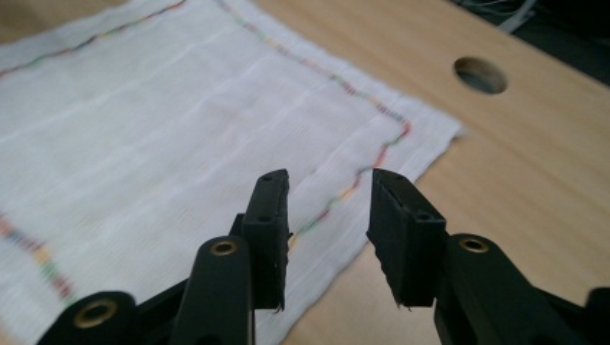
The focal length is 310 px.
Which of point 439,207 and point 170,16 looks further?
point 170,16

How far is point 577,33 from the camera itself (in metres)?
1.581

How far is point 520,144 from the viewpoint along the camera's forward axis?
0.240m

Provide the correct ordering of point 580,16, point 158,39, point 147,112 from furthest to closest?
point 580,16 → point 158,39 → point 147,112

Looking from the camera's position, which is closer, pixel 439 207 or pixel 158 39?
pixel 439 207

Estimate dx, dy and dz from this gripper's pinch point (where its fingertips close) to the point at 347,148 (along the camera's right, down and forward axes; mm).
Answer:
(21, -23, 106)

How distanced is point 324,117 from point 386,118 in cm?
4.8

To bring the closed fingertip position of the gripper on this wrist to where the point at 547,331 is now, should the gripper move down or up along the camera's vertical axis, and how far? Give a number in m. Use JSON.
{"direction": "down", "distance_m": 0.018}

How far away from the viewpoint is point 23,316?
144 mm

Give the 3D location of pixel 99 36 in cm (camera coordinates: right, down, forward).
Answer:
(-16.4, -10.9, 24.8)

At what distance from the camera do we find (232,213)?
183 mm

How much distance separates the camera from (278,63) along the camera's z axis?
256 mm

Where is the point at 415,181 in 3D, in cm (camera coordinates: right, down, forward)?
(7.4, 0.6, 21.0)

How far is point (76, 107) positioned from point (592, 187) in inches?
14.45

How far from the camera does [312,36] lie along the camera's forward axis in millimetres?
281

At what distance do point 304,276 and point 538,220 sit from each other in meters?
0.161

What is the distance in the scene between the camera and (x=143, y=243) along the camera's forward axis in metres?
0.168

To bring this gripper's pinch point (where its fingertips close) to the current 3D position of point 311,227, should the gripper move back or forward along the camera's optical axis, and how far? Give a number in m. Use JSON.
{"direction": "forward", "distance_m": 0.072}

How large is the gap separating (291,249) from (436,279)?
11.1 centimetres

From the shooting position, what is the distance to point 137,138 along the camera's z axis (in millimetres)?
202

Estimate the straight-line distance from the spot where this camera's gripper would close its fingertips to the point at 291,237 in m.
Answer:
0.076

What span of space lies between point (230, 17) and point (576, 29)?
6.625 ft

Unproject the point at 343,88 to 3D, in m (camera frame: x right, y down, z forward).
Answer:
(0.031, -0.067, 0.250)

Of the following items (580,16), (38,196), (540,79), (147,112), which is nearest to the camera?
(38,196)

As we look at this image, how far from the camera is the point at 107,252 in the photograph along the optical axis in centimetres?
16.3

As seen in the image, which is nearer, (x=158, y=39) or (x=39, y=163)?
(x=39, y=163)
